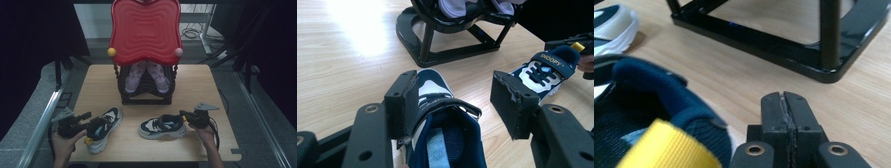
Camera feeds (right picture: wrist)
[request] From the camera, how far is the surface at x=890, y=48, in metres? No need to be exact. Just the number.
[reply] 0.22
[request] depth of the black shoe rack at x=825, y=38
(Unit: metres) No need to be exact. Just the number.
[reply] 0.19
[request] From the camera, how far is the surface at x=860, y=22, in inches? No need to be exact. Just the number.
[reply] 10
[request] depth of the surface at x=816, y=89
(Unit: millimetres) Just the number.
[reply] 206
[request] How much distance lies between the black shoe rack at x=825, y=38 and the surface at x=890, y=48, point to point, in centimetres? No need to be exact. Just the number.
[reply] 9
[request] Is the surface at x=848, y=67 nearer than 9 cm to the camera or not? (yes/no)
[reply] No
